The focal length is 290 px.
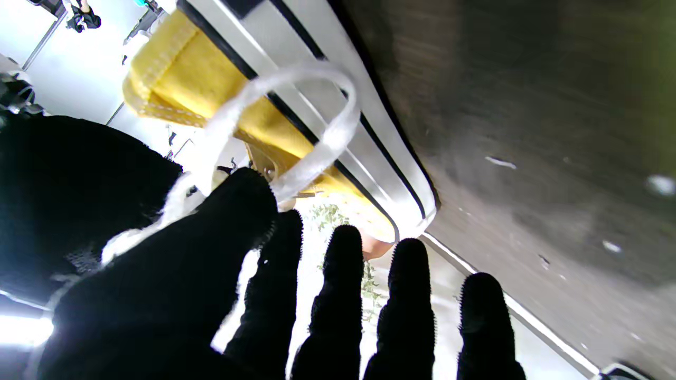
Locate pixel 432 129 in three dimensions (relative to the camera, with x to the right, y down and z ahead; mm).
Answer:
(38, -28, 105)

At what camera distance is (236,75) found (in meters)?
0.087

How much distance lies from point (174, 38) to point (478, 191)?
0.122m

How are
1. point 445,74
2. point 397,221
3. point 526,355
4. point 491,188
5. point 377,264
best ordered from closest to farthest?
point 445,74 → point 491,188 → point 397,221 → point 526,355 → point 377,264

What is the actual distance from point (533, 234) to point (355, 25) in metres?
0.103

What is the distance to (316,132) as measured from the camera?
10.2 cm

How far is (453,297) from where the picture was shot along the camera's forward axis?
457 mm

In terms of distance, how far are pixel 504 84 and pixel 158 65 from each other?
8.9 cm

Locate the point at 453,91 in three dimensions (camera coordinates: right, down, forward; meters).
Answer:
(0.033, -0.029, 0.074)

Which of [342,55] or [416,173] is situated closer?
[342,55]

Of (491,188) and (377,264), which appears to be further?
(377,264)

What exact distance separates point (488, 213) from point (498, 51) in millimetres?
101

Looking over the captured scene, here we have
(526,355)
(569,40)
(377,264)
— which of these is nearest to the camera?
(569,40)

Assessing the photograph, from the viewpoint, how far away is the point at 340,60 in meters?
0.089

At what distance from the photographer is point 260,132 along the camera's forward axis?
0.327ft

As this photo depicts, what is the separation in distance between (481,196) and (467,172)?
17 mm

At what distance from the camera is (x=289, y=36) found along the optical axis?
0.263 ft

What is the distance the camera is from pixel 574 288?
12.7 cm

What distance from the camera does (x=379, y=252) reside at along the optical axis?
554mm

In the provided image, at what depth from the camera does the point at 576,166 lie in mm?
61

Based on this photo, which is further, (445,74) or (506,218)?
(506,218)

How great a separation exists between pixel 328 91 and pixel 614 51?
0.232 ft

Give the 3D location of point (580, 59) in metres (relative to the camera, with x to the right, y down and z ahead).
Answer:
(0.037, -0.021, 0.041)
